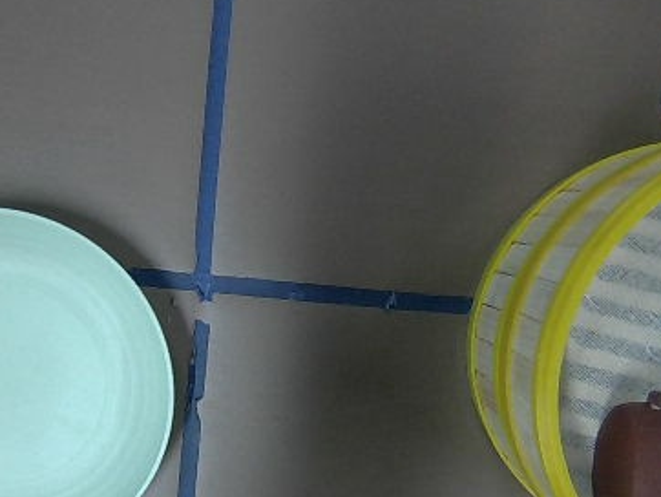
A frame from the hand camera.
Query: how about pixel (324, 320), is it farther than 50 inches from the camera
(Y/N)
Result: N
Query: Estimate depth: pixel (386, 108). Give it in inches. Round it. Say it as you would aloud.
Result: Nineteen inches
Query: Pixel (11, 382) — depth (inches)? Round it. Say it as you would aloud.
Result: Eighteen inches
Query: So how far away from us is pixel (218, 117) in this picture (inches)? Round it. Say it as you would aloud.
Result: Nineteen inches
